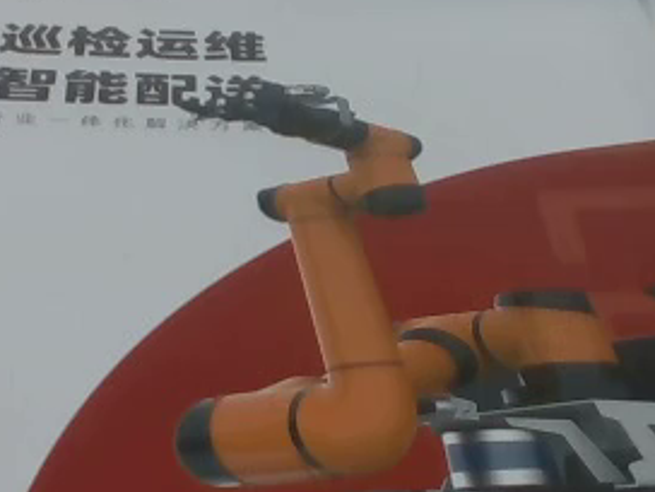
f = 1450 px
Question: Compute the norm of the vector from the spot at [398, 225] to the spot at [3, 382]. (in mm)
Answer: 110

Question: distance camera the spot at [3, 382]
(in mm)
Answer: 322

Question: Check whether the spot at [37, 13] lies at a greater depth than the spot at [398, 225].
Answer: yes

